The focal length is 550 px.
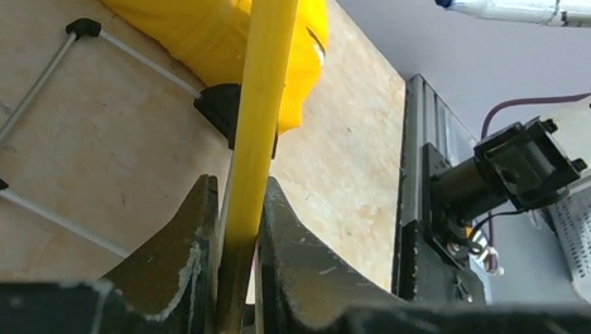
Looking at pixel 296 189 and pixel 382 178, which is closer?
pixel 296 189

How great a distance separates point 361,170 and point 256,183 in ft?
1.562

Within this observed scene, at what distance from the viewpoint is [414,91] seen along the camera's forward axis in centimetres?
87.0

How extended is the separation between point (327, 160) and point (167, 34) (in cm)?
20.3

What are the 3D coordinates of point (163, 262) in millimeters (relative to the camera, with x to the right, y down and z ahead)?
(-21, 15, 87)

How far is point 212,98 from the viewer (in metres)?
0.402

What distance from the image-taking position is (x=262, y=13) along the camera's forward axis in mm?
75

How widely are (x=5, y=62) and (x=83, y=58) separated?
0.186 feet

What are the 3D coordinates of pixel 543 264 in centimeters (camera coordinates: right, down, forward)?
(36.5, 14.2, 86.9)

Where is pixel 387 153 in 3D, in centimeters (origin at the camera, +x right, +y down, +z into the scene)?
(10.3, -1.7, 64.4)

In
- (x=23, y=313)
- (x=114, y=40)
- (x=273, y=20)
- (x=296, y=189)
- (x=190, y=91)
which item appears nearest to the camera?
(x=23, y=313)

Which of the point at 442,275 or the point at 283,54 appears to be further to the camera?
the point at 442,275

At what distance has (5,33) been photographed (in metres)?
0.291

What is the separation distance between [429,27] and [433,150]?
246 mm

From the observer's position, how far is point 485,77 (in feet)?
2.967

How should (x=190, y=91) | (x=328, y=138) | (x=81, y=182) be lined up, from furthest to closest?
1. (x=328, y=138)
2. (x=190, y=91)
3. (x=81, y=182)

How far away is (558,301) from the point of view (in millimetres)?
36

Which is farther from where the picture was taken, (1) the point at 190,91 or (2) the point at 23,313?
(1) the point at 190,91

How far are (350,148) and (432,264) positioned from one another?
13.8 centimetres

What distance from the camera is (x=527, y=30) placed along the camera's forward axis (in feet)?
2.792

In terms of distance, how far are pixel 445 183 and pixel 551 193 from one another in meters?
0.109

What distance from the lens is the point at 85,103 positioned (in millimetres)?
313

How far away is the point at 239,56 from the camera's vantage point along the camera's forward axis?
0.404 meters
